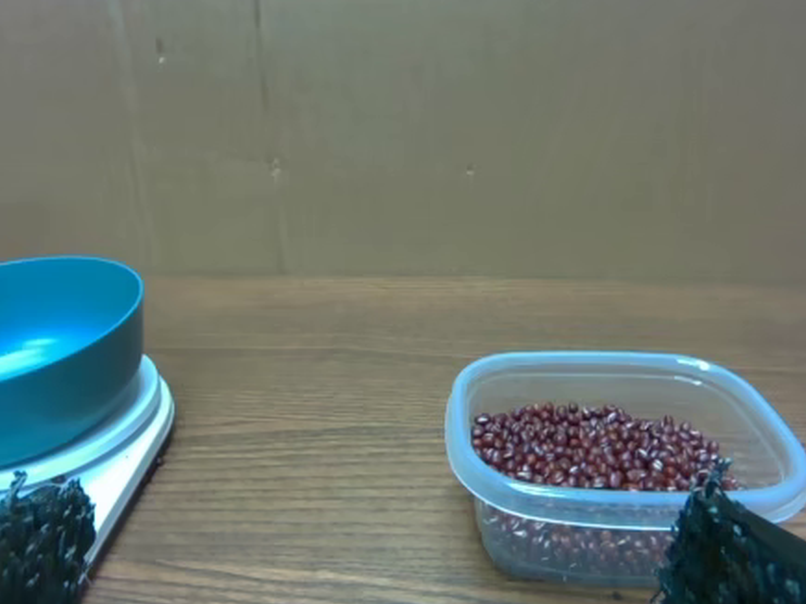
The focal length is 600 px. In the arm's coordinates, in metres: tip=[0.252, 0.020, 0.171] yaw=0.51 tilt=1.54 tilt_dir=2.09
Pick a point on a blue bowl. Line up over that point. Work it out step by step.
Blue bowl: at (45, 338)
Spot straight below the gripper: below the image
Offset right in the image ≈ -0.247 m
Offset up in the image ≈ 0.293 m
Image right, in the arm's axes = (cos(yaw), sin(yaw)) = (cos(0.51), sin(0.51)) = (0.873, 0.488)
Image up, in the arm's axes = (-sin(yaw), cos(yaw)) = (-0.488, 0.873)
Move = offset right × image right + offset up × image up = -0.247 × (0.873, 0.488) + 0.293 × (-0.488, 0.873) = (-0.359, 0.135) m
Target = tip + move = (0.252, 0.020) + (-0.359, 0.135) = (-0.107, 0.155) m
Distance to move = √((-0.359)² + 0.135²) = 0.384 m
Lined up already (within 0.02 m)? 0.384 ≥ 0.02, so no
